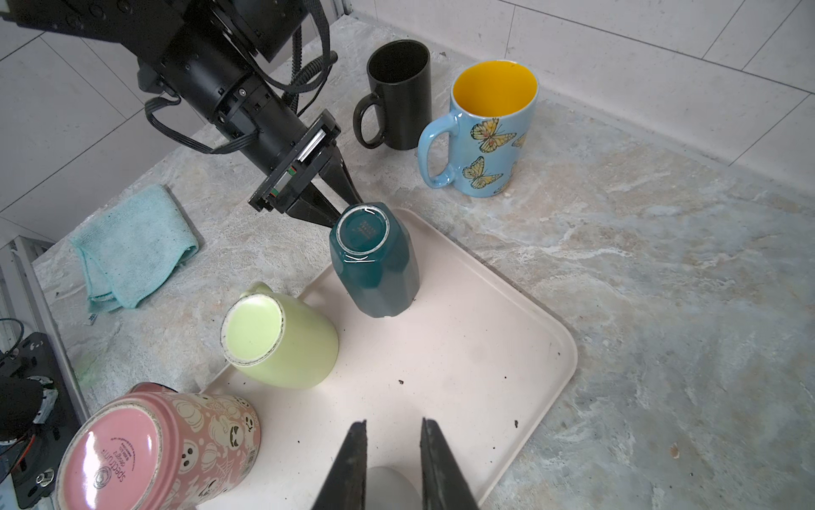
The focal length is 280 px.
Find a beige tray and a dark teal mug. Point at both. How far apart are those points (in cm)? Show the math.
Beige tray: at (440, 353), depth ~ 30.5 cm
Dark teal mug: at (375, 260), depth ~ 24.7 cm
Gap in the image plane ~ 11.2 cm
Depth gap = 30.5 - 24.7 = 5.8 cm
Straight-line distance = sqrt(gap in the image plane**2 + depth gap**2) = sqrt(11.2**2 + 5.8**2) = 12.6 cm
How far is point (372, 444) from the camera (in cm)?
28.2
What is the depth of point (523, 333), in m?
0.30
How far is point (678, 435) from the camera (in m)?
0.25
